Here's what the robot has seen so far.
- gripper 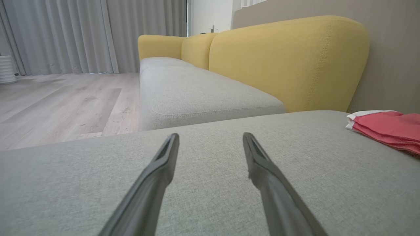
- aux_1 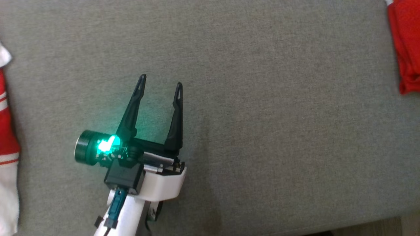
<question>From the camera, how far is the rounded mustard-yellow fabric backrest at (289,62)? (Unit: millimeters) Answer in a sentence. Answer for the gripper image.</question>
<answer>The depth is 687 mm.</answer>
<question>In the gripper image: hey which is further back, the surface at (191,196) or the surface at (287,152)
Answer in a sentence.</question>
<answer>The surface at (287,152) lies farther out.</answer>
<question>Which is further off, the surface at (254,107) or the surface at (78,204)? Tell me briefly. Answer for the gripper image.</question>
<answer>Farther: the surface at (254,107)</answer>
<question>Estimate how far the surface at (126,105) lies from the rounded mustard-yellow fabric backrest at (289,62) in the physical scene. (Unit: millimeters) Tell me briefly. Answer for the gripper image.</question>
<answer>Just about 1365 mm.</answer>
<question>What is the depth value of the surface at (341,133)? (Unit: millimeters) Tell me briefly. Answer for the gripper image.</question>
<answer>Depth: 320 mm.</answer>
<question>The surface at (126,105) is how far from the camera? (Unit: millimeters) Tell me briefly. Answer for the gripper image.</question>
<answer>Somewhere near 1467 mm.</answer>
